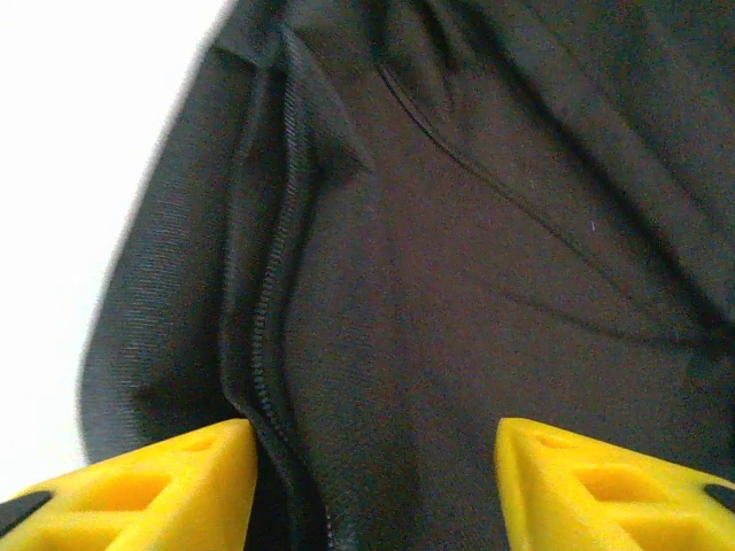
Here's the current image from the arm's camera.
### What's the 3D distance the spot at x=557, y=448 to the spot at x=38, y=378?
5.0 inches or so.

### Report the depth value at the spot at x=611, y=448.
Around 3.0 inches.

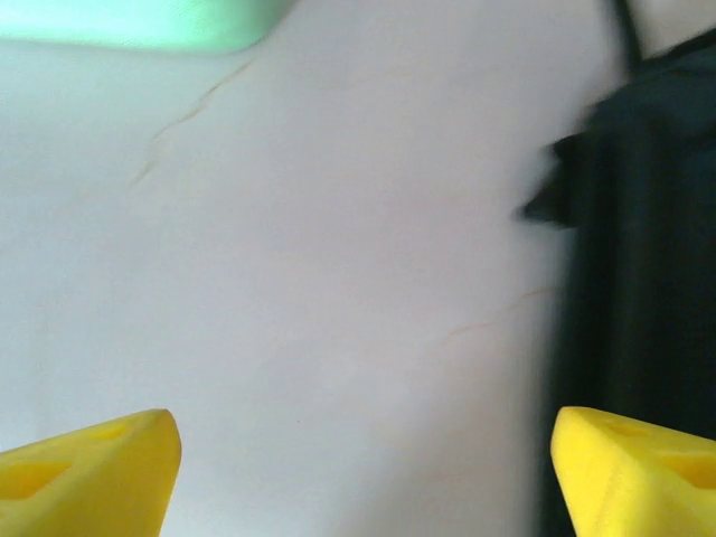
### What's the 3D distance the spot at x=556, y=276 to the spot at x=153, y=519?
9.1 inches or so.

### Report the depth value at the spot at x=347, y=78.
Around 10.2 inches.

